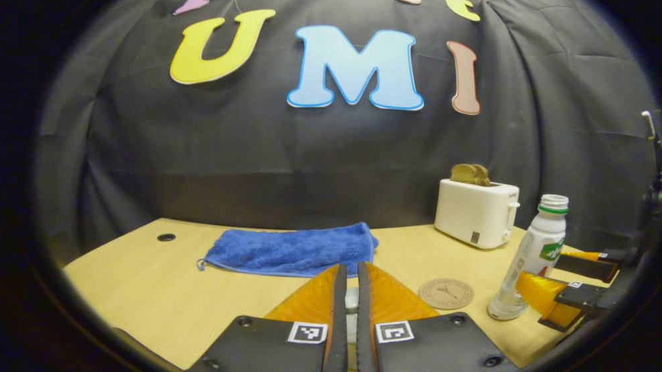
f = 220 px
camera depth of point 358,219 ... 62.5cm
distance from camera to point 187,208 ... 57.6cm
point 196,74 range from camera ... 46.3cm
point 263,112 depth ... 54.5cm
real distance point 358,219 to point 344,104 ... 37.9cm
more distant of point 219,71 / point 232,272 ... Point 219,71
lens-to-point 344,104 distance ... 56.3cm
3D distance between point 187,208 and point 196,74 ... 46.7cm
